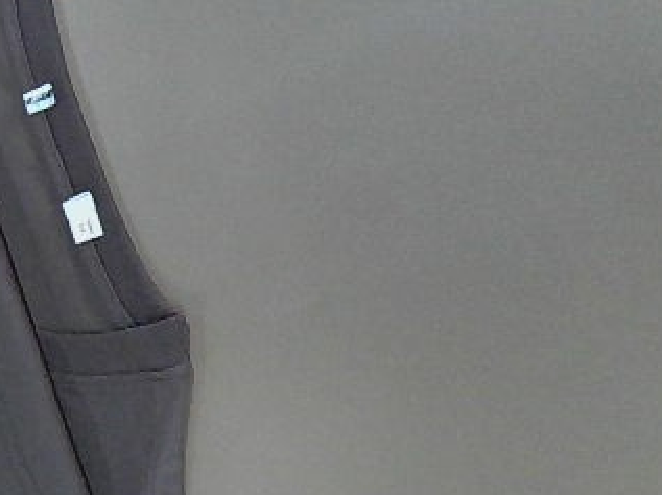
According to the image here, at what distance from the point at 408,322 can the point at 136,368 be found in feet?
0.353

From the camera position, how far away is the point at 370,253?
14.02 inches

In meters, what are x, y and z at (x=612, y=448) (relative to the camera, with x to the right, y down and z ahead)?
(0.093, 0.067, 0.332)

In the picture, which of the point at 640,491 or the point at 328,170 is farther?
the point at 328,170

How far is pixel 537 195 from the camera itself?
0.342 m

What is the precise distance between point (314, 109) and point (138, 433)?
14.2cm

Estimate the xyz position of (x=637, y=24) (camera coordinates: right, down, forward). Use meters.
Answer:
(0.101, -0.074, 0.336)

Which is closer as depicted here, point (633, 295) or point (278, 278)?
point (633, 295)

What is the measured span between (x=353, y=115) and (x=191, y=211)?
0.240 feet

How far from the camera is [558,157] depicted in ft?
1.118

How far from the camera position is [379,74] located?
358mm

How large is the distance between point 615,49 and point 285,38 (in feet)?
0.382

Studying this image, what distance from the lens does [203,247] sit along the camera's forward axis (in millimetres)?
373

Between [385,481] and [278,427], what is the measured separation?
0.044 m

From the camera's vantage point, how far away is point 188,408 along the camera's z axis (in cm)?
37.1

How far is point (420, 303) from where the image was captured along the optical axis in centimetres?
35.0

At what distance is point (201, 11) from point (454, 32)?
0.098 m

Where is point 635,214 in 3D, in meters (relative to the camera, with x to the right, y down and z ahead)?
(0.100, -0.011, 0.334)

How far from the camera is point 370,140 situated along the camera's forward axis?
358mm

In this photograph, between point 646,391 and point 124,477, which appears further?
point 124,477

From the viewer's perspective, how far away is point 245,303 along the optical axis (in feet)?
1.205
